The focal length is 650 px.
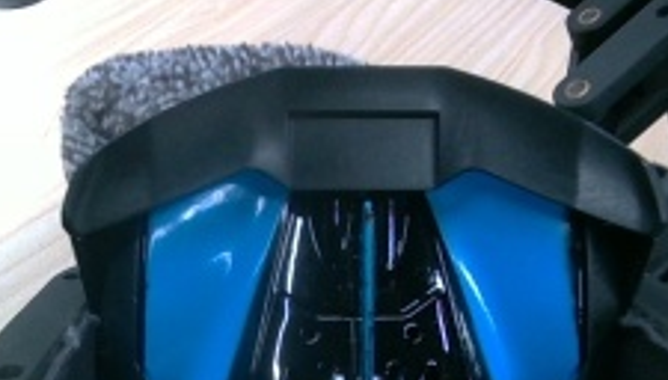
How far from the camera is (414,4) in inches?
16.67

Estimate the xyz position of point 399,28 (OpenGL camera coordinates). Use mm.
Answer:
(38, 96, -403)

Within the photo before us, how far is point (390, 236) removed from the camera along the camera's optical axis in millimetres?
73

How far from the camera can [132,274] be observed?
0.072 m

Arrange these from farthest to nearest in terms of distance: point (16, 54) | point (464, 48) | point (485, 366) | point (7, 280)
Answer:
point (464, 48), point (16, 54), point (7, 280), point (485, 366)

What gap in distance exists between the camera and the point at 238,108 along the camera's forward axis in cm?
7.3

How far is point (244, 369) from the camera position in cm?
7.1

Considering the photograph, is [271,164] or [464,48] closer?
[271,164]

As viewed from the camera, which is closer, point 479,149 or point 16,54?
point 479,149

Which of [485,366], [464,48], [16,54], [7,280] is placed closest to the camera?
[485,366]

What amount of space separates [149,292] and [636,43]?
11.7cm

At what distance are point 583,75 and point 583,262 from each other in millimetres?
82

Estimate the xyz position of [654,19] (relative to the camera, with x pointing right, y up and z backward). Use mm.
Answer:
(66, 35, -143)

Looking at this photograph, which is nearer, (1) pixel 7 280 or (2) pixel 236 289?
(2) pixel 236 289

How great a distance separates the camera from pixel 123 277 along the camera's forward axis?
0.073 meters

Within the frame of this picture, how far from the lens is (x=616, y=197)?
0.244 ft

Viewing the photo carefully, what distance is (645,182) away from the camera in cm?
7.7

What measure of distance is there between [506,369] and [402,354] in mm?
11

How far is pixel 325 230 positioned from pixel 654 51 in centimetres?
9.9

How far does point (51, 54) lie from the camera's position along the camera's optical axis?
32.7 cm

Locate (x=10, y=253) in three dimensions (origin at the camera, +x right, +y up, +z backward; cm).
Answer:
(-12.7, -2.5, -24.1)
